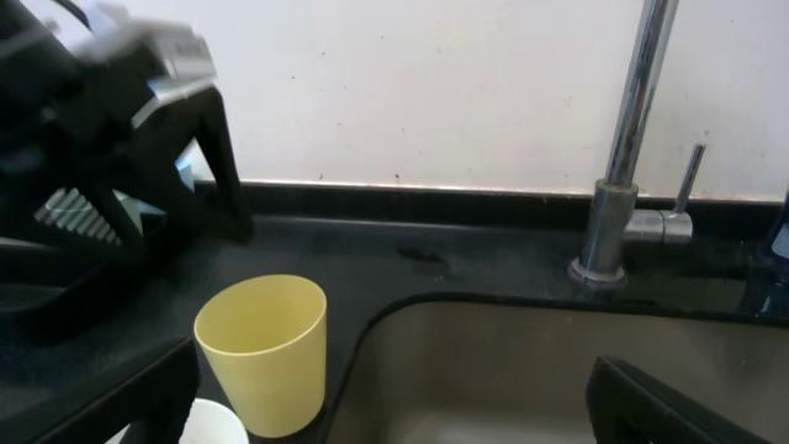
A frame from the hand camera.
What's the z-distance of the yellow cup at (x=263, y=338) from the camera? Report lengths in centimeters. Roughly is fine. About 28 cm.
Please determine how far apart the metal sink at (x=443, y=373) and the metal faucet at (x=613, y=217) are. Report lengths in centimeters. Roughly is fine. About 21 cm.
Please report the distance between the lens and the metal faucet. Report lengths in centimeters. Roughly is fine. About 37 cm.
